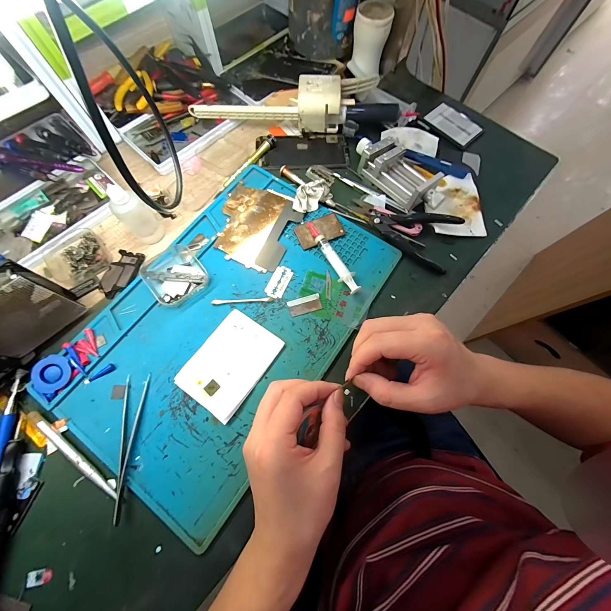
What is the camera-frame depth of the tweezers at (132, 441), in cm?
26.4
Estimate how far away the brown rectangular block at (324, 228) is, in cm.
35.0
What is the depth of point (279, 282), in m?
0.325
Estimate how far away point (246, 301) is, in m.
0.316
